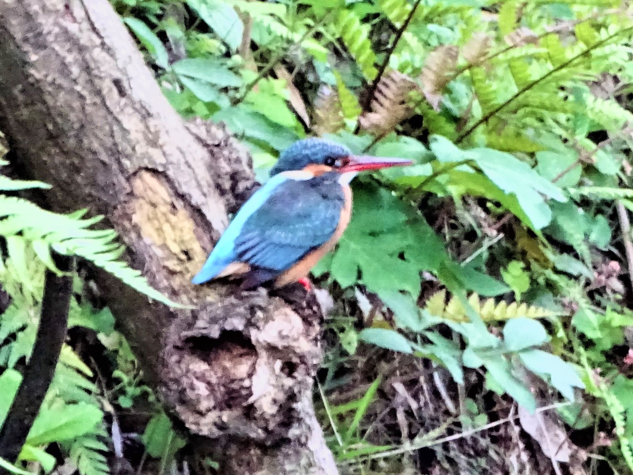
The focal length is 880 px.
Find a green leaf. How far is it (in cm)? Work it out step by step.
Position in the image: (506, 177)
Opposite edges: (434, 136), (564, 200)
Size in pixels = sqrt((564 - 434)^2 + (200 - 136)^2) = 145 px
True size: about 8.3 cm
Distance = focal length * true size / size in pixels = 880 * 8.3 / 145 = 50.4 cm
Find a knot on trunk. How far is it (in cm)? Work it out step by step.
Position in the image: (244, 367)
Opposite edges: (180, 416), (318, 310)
Size in pixels = sqrt((318 - 180)^2 + (416 - 310)^2) = 174 px
True size: about 8.8 cm
Distance = focal length * true size / size in pixels = 880 * 8.8 / 174 = 44.5 cm
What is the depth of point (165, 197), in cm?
48.9
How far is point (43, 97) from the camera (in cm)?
48.3
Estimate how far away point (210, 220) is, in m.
0.504
